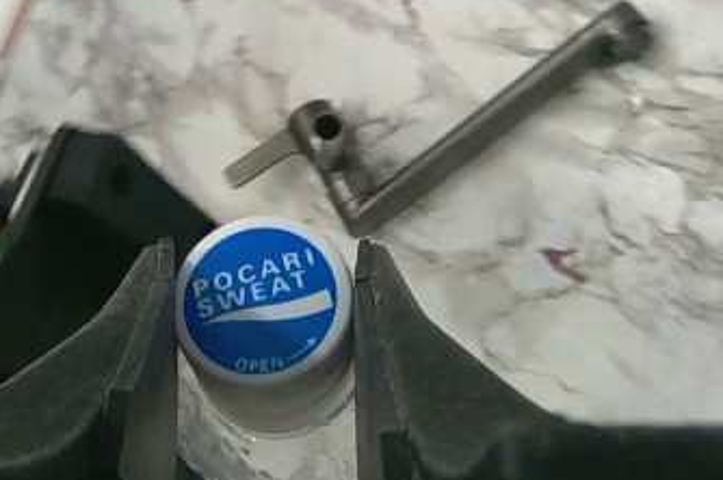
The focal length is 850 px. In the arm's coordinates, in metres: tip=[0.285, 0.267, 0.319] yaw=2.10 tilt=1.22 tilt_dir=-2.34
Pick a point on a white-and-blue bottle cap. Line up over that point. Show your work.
White-and-blue bottle cap: at (258, 299)
Going straight down, the gripper lands at: (698, 332)
Gap right in the image ≈ 0.011 m, ignoring height (the point only appears left of the landing spot because of the viewpoint)
Gap up in the image ≈ -0.007 m, ignoring height (the point only appears above the landing spot because of the viewpoint)
Image right, in the arm's axes = (cos(yaw), sin(yaw)) = (cos(2.10), sin(2.10)) = (-0.505, 0.863)
Image up, in the arm's axes = (-sin(yaw), cos(yaw)) = (-0.863, -0.505)
Move = gap right × image right + gap up × image up = 0.011 × (-0.505, 0.863) + (-0.007) × (-0.863, -0.505) = (0.000, 0.013) m
Goal = tip + move = (0.285, 0.267) + (0.000, 0.013) = (0.285, 0.280) m
Distance to move = √(0.000² + 0.013²) = 0.013 m
Lined up to begin with (within 0.02 m)? 0.013 < 0.02, so yes
